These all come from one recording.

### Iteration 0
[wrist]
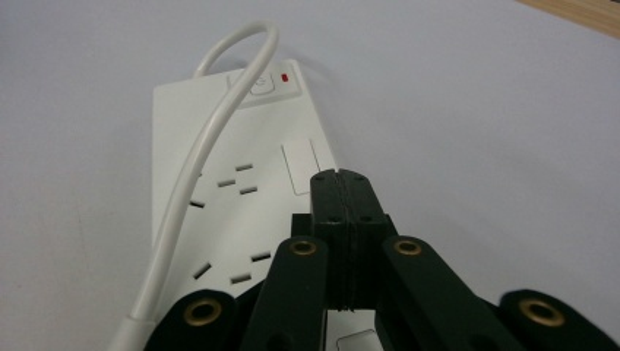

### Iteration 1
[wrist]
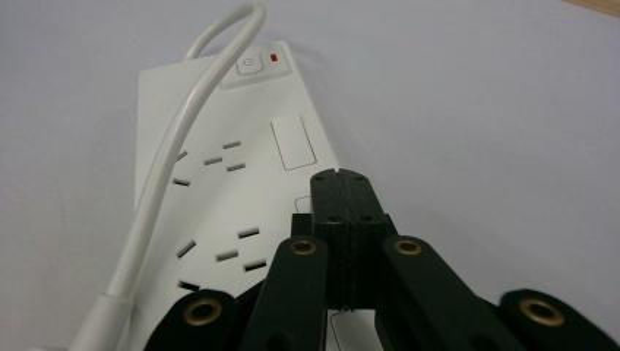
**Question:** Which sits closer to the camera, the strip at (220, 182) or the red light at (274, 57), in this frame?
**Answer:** The strip

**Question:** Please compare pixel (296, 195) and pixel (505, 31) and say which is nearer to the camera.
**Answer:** Pixel (296, 195)

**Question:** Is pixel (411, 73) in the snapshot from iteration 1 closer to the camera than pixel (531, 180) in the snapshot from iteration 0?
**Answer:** No

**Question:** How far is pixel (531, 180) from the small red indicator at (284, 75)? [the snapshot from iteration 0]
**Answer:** ~14.4 cm

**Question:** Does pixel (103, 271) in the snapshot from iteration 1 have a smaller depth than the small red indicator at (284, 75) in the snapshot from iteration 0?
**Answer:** Yes

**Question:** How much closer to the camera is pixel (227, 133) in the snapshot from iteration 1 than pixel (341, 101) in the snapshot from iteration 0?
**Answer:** 5.7 cm

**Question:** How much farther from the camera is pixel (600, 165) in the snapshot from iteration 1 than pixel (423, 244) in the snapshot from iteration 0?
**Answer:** 8.1 cm

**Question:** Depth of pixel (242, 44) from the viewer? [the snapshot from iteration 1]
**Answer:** ~13.3 cm

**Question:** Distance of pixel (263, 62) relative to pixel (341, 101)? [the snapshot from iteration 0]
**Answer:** ~7.1 cm

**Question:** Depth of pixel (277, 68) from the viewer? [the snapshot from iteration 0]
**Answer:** ~18.1 cm

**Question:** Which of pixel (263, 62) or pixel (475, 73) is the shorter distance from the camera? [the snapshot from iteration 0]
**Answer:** Pixel (263, 62)

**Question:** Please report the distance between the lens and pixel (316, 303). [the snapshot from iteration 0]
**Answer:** ~5.5 cm

